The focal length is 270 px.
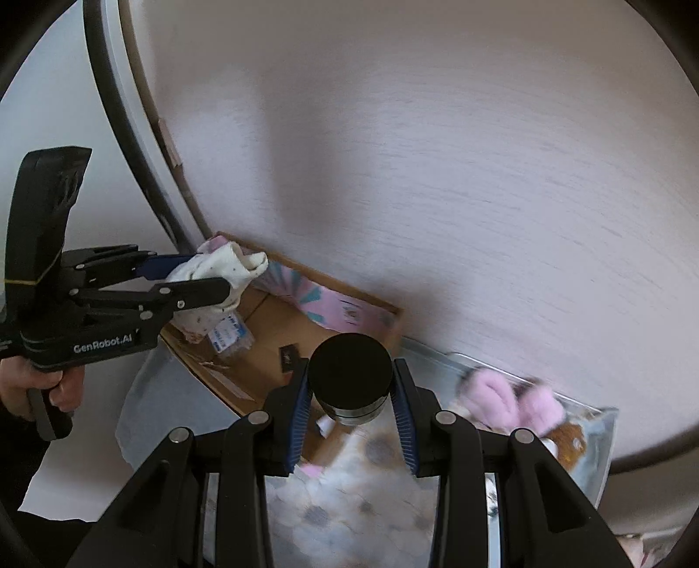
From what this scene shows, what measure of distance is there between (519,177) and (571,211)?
0.041 m

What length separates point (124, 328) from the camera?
4.42 inches

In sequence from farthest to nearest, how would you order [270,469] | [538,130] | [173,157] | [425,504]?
1. [173,157]
2. [425,504]
3. [538,130]
4. [270,469]

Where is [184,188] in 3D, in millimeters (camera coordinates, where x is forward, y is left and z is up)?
(364, 270, 175)

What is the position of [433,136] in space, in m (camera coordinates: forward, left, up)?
(0.143, -0.055, 0.099)

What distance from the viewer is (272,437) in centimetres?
7.1

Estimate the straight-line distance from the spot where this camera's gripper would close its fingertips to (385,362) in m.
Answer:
0.027

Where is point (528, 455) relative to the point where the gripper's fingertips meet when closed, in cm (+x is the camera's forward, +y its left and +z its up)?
(-7.7, -5.0, -0.9)

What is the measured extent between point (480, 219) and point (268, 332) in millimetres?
318

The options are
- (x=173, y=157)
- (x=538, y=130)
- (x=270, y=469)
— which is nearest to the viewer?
(x=270, y=469)

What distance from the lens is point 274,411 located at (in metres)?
0.082

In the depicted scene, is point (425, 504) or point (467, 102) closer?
point (467, 102)

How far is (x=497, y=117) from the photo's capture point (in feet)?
0.363

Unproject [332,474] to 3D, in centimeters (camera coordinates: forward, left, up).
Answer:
(26.1, 1.6, -20.9)

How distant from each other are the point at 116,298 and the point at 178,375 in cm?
32.7

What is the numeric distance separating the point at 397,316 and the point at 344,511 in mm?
234

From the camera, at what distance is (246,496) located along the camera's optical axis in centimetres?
4.5

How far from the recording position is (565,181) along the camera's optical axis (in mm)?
109

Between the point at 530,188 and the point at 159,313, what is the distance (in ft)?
0.777

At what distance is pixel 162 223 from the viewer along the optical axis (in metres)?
0.394

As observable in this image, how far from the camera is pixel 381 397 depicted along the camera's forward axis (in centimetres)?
10.1

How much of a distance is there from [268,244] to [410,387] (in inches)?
11.54

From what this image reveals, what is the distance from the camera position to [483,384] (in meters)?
0.256

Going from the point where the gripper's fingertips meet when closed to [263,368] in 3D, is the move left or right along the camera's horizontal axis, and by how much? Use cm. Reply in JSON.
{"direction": "left", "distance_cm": 11.5}

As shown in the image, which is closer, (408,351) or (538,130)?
(538,130)

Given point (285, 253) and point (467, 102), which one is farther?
point (285, 253)

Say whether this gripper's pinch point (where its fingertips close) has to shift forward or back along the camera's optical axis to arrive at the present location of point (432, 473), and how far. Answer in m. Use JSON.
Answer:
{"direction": "back", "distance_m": 0.067}
